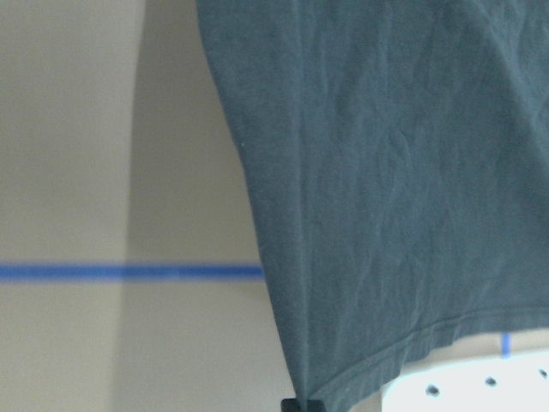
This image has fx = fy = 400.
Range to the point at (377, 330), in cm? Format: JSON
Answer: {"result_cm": 25.3}
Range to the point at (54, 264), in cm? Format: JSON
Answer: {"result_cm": 21.6}
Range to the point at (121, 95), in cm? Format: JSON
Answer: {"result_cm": 22.4}
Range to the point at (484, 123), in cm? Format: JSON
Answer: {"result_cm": 30.5}
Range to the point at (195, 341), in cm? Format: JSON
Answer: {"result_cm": 24.5}
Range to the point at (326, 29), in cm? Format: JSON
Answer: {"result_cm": 24.8}
